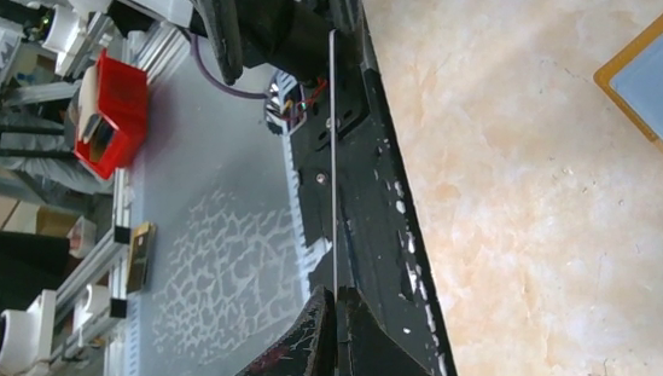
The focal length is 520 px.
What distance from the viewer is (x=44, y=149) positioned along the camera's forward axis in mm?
2538

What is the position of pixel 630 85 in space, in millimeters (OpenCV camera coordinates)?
(165, -56, 283)

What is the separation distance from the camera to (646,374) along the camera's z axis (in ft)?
0.81

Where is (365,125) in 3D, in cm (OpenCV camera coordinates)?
(3.0, -5.4, 46.4)

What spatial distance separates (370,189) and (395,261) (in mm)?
72

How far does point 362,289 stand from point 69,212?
3457mm

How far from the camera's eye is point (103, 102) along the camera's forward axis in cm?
82.1

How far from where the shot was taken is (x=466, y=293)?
34.1 cm

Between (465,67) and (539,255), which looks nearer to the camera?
(539,255)

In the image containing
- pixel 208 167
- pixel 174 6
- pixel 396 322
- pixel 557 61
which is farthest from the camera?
pixel 208 167

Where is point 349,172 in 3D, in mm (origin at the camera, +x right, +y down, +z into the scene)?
(16, -13, 460)

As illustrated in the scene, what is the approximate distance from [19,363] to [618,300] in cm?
91.9

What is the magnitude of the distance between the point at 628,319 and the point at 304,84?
36.3 centimetres

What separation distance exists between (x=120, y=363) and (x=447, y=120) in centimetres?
58.7

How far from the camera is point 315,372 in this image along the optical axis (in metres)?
0.09

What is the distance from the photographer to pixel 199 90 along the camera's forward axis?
0.76 m

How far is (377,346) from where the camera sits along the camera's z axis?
0.313 ft

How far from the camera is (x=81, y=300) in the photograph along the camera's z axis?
0.87 metres

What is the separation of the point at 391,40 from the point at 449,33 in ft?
0.22

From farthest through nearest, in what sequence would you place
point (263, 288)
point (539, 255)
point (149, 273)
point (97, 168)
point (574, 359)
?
point (97, 168)
point (149, 273)
point (263, 288)
point (539, 255)
point (574, 359)

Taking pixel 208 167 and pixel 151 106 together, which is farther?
pixel 151 106

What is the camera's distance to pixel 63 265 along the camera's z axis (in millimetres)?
2067

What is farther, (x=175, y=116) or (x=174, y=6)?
(x=175, y=116)
